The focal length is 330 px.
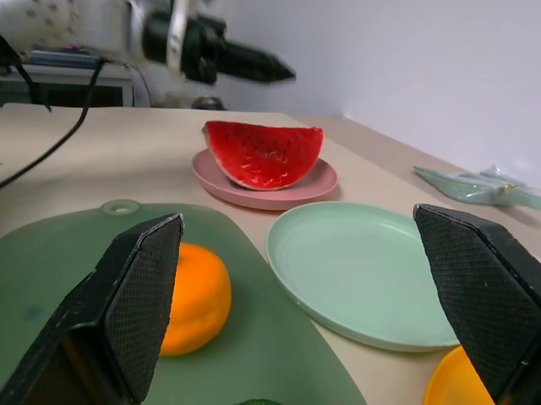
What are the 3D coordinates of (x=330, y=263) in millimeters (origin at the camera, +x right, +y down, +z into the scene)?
(60, 58, 312)

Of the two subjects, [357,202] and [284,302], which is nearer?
[284,302]

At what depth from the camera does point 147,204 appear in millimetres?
362

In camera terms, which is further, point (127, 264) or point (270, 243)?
point (270, 243)

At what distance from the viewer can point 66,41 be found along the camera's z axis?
278 mm

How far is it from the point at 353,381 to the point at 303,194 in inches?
10.54

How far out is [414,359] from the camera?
0.228 meters

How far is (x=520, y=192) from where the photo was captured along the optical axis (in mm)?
481

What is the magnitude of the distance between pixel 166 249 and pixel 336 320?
18.2 centimetres

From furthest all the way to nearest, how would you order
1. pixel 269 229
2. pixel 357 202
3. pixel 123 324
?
pixel 357 202, pixel 269 229, pixel 123 324

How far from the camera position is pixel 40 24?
0.262 metres

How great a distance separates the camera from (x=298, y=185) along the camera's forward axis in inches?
18.52

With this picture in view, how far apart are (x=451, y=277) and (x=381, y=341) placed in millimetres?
165

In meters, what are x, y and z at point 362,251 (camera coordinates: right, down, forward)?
(0.098, 0.050, 0.339)

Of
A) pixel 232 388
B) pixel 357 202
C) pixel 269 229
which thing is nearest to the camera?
pixel 232 388

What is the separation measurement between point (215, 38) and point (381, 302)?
26.9cm

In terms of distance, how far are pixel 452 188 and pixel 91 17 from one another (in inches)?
20.45

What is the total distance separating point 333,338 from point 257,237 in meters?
0.129

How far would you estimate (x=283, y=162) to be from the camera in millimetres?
456

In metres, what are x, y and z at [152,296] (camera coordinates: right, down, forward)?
(-0.026, 0.021, 0.075)

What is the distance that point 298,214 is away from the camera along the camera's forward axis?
0.373 m

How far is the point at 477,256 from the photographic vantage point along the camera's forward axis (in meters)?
0.072

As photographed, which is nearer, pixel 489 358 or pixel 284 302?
pixel 489 358
